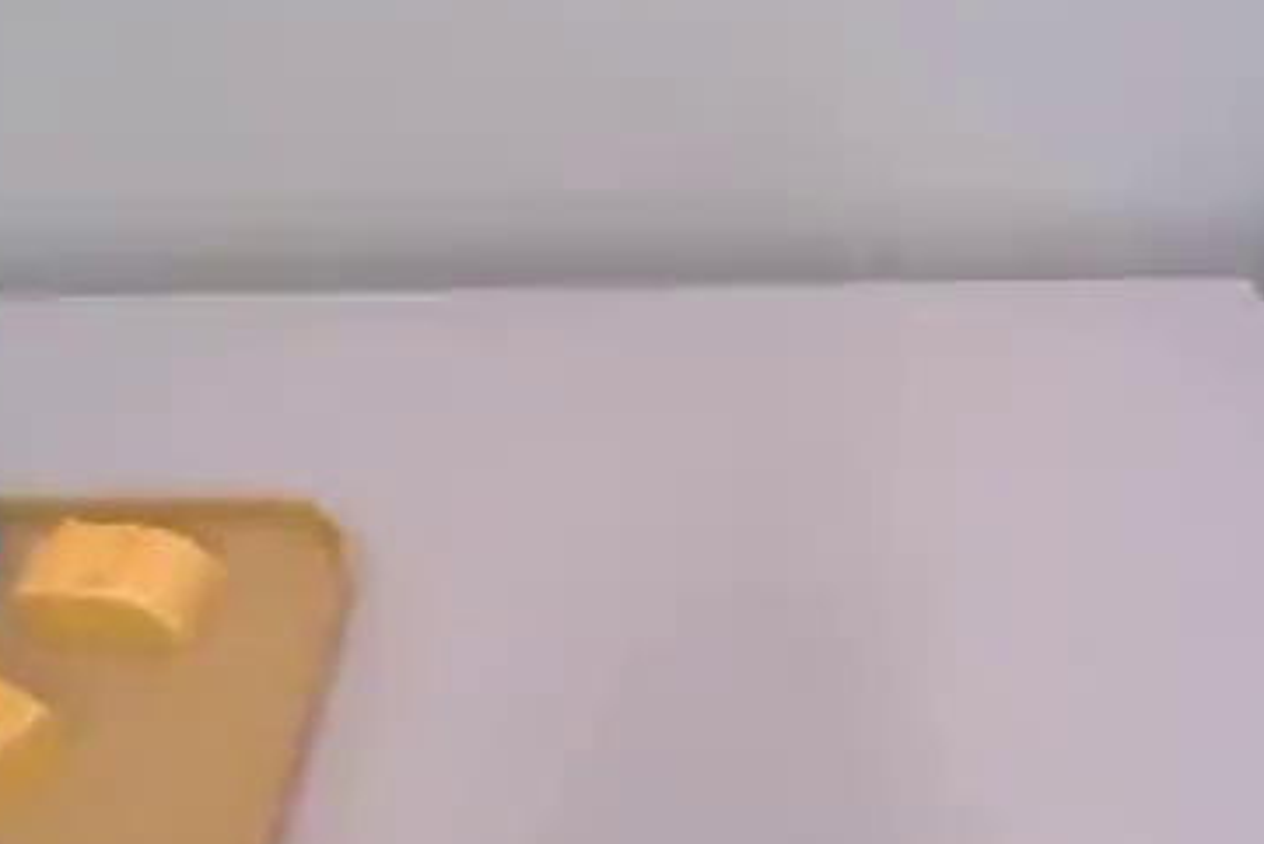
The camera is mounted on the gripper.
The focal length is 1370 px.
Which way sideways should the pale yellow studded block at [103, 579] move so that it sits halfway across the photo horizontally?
right

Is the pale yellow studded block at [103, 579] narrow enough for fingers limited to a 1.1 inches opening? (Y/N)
N

